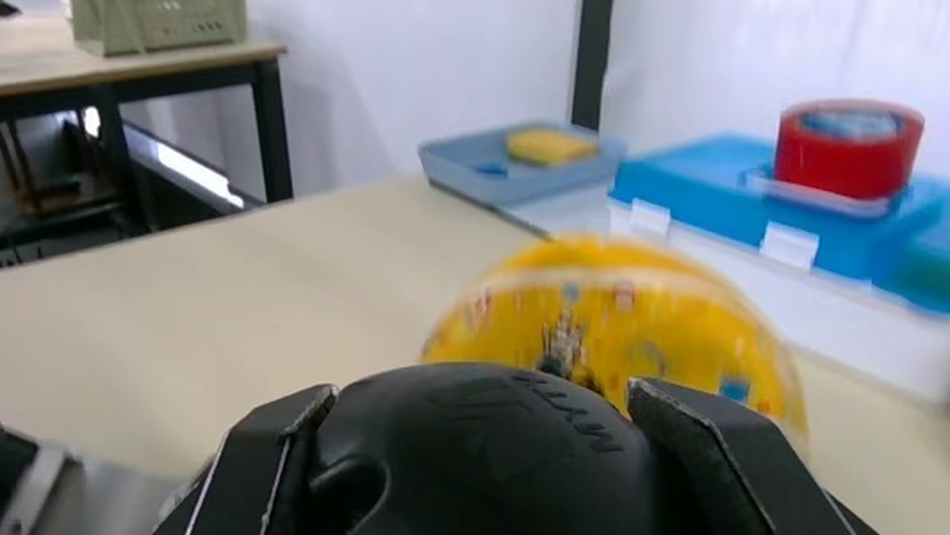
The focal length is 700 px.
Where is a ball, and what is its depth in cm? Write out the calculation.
Position in the image: (631, 323)
Endpoints: (477, 287), (795, 369)
Apparent span = sqrt((795 - 477)^2 + (369 - 287)^2) = 328 px
True span ≈ 12.5 cm
Depth = focal length * true span / apparent span = 700 * 12.5 / 328 = 26.7 cm
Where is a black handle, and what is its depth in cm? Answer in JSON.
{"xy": [487, 502], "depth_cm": 6.7}
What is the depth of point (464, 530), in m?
0.065
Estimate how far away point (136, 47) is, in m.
1.298
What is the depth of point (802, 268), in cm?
47.0
